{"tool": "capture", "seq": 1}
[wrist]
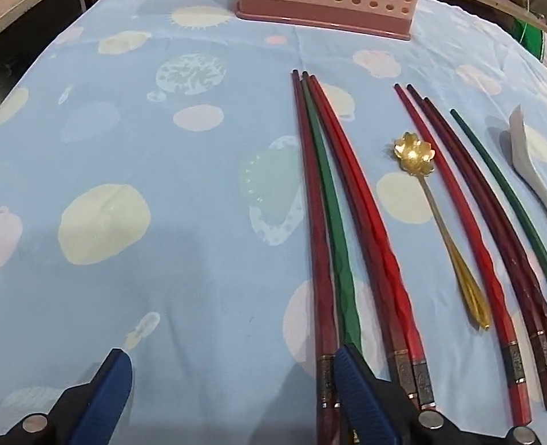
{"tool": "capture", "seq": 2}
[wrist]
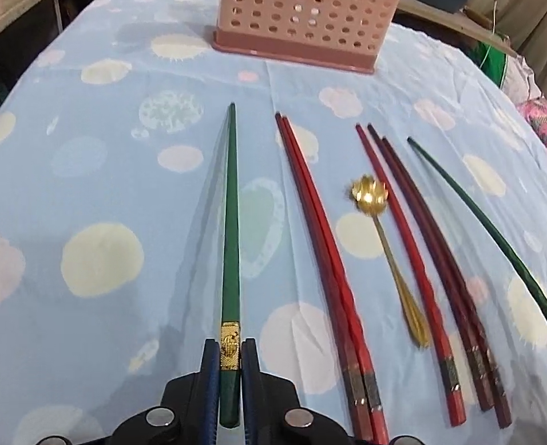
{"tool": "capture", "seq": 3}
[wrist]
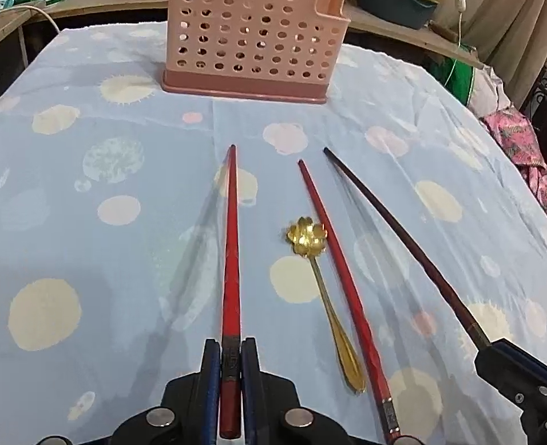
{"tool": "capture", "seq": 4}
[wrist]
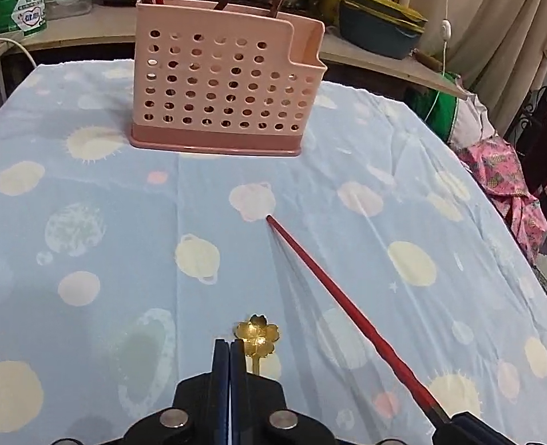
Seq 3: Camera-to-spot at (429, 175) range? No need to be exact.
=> approximately 334 millimeters
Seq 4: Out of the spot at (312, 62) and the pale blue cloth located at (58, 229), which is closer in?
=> the pale blue cloth located at (58, 229)
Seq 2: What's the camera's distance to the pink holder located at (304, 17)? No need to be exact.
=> approximately 312 millimeters
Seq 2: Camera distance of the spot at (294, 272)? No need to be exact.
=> approximately 192 millimeters
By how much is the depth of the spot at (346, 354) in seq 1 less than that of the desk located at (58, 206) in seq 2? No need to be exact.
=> 81 millimeters
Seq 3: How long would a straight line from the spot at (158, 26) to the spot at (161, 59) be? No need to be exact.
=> approximately 158 millimeters
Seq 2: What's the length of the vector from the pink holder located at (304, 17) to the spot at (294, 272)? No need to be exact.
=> approximately 264 millimeters
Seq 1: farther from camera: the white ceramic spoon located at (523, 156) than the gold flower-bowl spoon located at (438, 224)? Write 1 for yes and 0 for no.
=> 1
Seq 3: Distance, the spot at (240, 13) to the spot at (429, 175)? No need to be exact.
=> approximately 241 millimeters
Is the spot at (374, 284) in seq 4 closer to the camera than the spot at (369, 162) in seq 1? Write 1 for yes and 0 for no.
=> 0
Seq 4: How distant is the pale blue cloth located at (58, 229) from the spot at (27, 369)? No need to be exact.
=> approximately 115 millimeters
